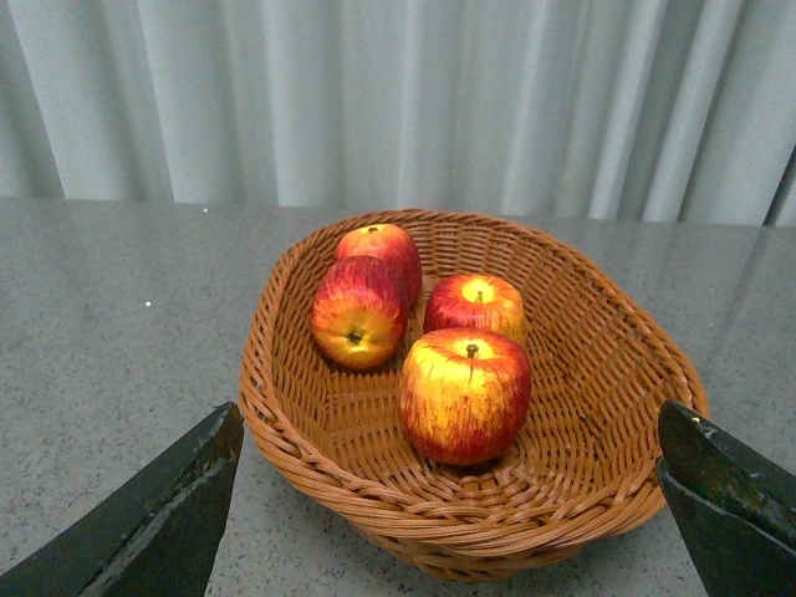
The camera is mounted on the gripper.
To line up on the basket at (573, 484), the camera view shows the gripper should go down.
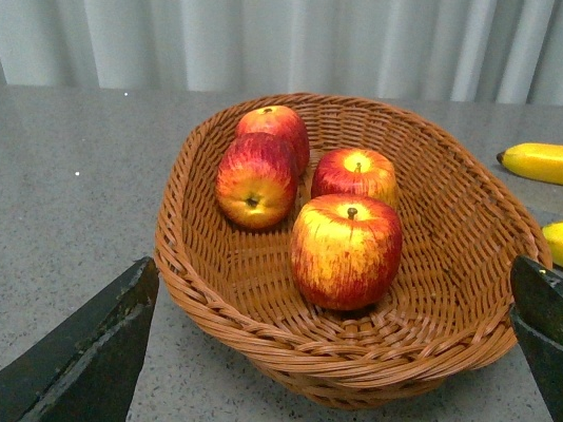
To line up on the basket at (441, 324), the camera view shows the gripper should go down.
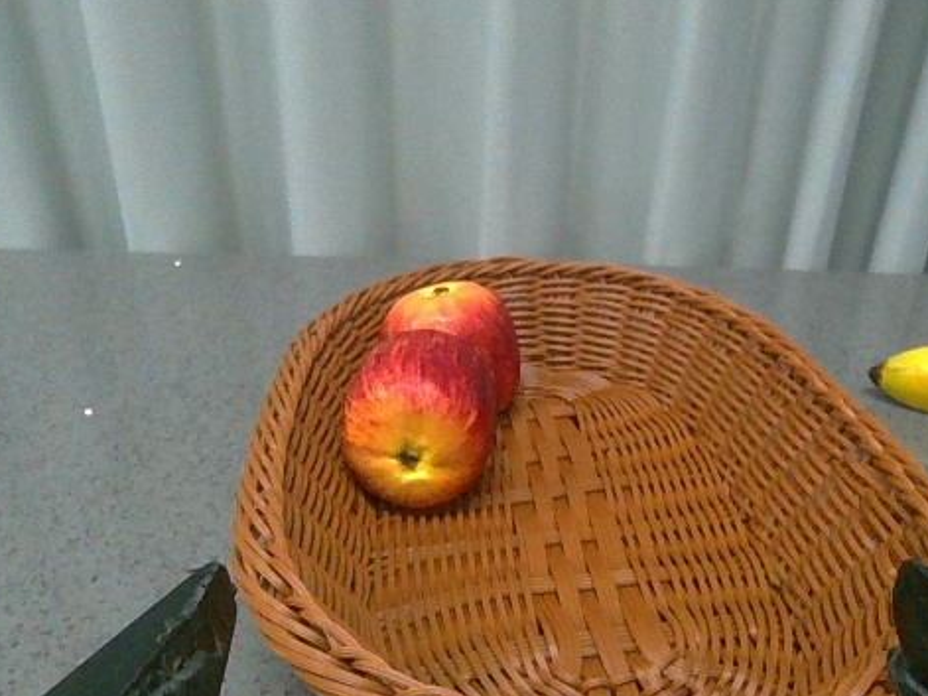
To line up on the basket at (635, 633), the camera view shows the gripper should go down.
